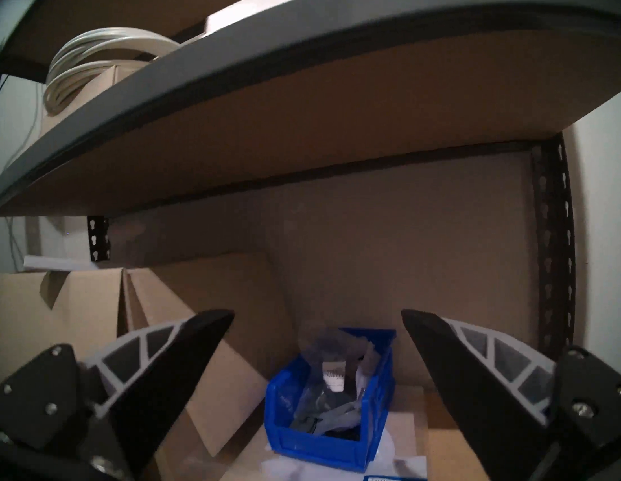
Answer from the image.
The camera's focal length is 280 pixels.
Q1. ok so the spot at pixel x=260, y=367 and the spot at pixel x=346, y=234, which one is further away from the camera in this shot
A1. spot at pixel x=346, y=234

Q2. Please compare the spot at pixel x=583, y=233 and the spot at pixel x=250, y=57 and say which is nearer to the camera.
A2. spot at pixel x=250, y=57

Q3. What's the depth to the spot at pixel x=382, y=122 (m)?
A3. 0.241

Q4. If I'm looking through this camera, how far away is the spot at pixel x=505, y=228 (m)?
A4. 0.367

